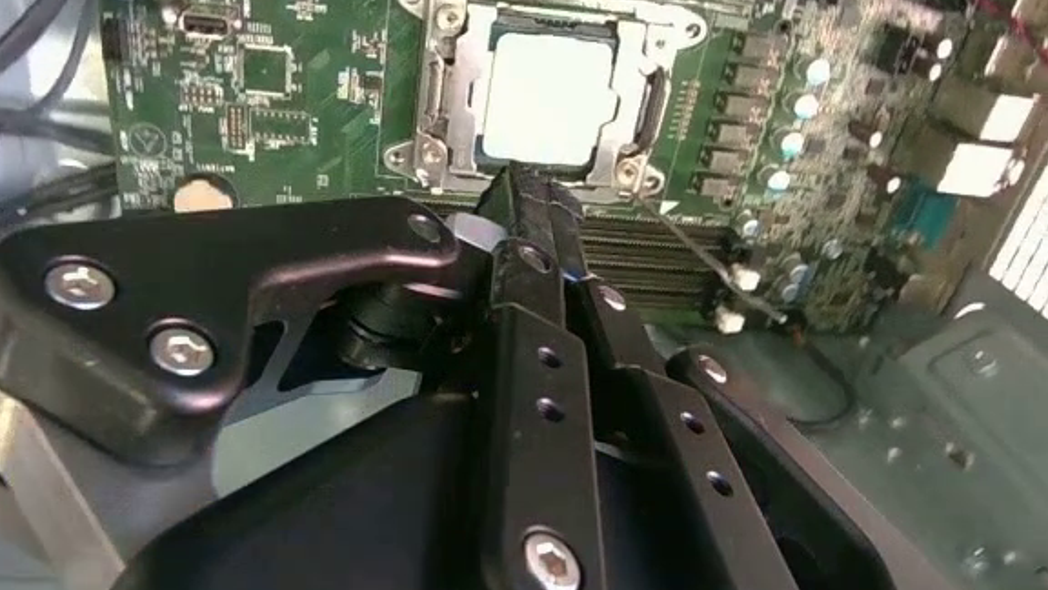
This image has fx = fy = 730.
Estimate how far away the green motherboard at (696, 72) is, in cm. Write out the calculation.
True size ≈ 30.5 cm
Opposite edges: (110, 72), (1030, 72)
Size in the image = 1030 - 110 = 920 px
Distance from the camera = focal length × true size / size in the image = 730 × 30.5 / 920 = 24.2 cm
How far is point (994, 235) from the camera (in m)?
0.251
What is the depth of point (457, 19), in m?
0.226
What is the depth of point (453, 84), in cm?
23.6
